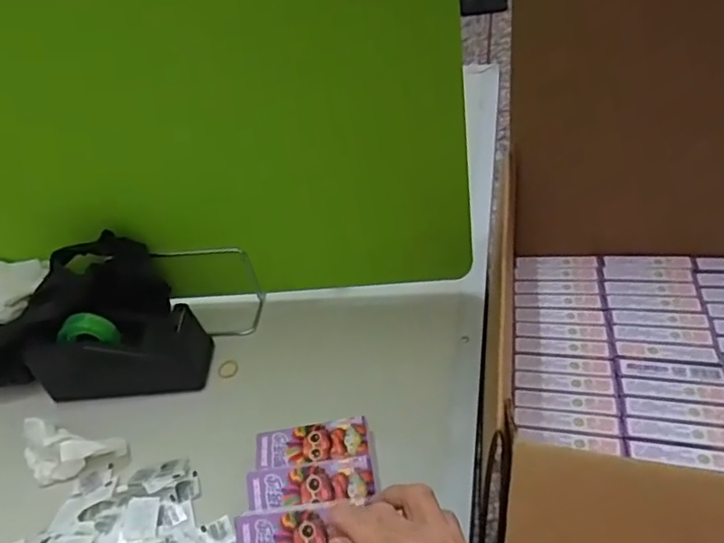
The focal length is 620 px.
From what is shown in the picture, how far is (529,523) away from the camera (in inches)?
14.30

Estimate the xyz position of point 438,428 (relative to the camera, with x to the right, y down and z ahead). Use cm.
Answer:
(6.3, 13.0, 51.5)

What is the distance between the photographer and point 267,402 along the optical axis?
0.564m

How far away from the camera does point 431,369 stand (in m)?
0.559

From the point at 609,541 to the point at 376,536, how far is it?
13.1cm

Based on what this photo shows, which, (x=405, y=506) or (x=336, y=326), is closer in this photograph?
(x=405, y=506)

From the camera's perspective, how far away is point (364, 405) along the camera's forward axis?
54.9 centimetres

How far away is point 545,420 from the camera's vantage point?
1.776 ft

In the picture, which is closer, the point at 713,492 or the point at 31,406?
the point at 713,492

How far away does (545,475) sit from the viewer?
1.189 feet

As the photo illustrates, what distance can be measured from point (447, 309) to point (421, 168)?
0.473 ft

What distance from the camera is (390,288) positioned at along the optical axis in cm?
63.9

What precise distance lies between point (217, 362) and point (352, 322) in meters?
0.137

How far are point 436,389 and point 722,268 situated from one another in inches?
13.65

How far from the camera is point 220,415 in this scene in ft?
1.823

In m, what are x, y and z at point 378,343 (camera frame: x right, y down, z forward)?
(0.016, 0.069, 0.595)

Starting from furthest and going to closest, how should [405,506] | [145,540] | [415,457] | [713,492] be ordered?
[415,457]
[145,540]
[405,506]
[713,492]

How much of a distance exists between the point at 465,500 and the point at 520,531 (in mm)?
100

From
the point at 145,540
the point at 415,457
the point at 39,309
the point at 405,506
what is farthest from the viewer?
the point at 39,309

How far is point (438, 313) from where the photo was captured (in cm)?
60.4

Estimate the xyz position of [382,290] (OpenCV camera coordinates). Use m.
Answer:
(0.021, 0.019, 0.641)

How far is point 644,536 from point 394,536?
5.44 inches

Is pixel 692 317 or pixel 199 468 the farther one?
pixel 692 317
